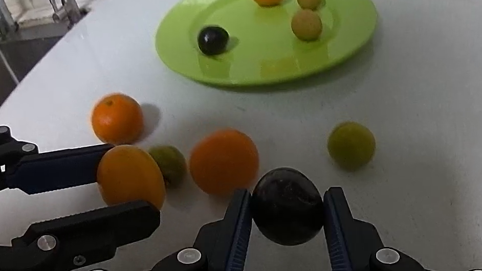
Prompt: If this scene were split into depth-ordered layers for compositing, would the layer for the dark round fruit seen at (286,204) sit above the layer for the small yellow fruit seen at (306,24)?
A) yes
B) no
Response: A)

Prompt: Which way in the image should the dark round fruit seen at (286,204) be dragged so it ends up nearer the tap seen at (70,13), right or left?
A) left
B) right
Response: A)

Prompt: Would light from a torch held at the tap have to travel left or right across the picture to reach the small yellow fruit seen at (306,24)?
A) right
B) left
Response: A)

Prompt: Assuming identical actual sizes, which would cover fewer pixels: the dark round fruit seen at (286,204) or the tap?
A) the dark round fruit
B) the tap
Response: B)

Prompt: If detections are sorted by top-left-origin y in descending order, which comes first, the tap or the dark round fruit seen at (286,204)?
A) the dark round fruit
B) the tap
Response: A)

